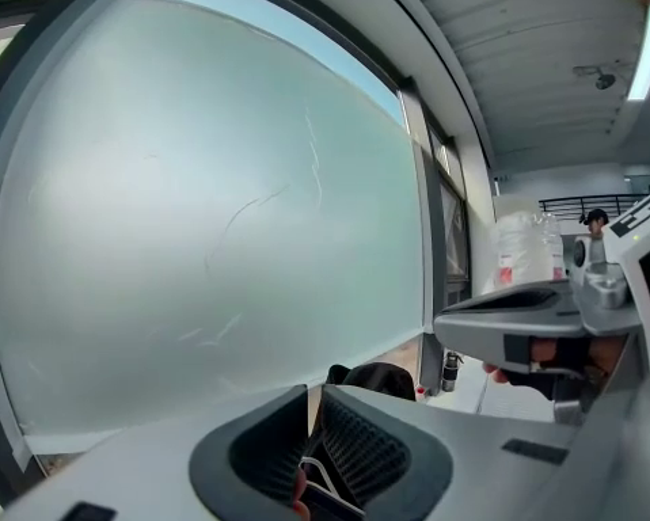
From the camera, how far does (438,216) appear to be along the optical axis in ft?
3.696

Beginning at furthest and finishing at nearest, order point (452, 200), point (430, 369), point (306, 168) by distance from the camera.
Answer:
point (452, 200) → point (430, 369) → point (306, 168)

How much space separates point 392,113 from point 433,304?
3.921ft

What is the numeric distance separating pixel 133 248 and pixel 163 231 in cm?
6.7

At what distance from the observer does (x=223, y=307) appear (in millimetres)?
407

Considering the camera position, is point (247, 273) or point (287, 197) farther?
point (287, 197)

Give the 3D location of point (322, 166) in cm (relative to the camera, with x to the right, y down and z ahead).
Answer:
(-0.7, -30.6, 64.7)

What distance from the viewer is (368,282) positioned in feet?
2.478

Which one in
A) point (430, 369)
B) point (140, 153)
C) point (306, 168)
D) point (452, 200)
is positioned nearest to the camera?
point (140, 153)

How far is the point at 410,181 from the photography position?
43.24 inches

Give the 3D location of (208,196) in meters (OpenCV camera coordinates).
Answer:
(-0.252, -0.147, 0.409)

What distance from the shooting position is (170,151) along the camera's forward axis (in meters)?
0.357

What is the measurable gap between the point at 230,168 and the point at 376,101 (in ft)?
3.354

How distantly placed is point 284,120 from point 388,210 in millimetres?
560

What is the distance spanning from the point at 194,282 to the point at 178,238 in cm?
9.7

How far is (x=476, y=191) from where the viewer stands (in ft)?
5.562

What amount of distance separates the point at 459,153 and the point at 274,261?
2.251 metres

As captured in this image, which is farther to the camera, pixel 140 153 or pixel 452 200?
pixel 452 200

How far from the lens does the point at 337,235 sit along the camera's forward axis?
66.3cm

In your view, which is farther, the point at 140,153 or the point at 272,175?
the point at 272,175

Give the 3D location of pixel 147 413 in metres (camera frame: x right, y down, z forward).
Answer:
(-0.360, 0.299, 0.261)

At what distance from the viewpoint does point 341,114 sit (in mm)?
746

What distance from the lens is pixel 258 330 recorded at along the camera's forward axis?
17.87 inches
